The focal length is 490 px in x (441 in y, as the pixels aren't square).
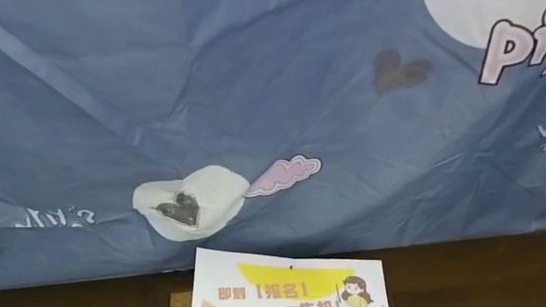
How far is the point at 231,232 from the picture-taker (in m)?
0.602

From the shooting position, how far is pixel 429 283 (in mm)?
631

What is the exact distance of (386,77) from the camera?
0.486 m

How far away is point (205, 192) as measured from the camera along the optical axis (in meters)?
0.483

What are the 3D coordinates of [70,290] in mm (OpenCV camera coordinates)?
(-267, 198, 623)

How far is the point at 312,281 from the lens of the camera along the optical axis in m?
0.517

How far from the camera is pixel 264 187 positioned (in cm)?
53.5

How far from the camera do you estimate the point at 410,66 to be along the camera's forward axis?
18.88 inches

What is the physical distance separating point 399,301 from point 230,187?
28.9cm

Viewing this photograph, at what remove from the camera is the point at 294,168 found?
1.760 ft

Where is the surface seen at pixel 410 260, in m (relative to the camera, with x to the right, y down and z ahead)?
(0.194, 0.166, 0.673)

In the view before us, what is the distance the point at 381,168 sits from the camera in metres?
0.542

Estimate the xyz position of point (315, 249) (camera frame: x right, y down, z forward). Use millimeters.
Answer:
(57, 140, 633)
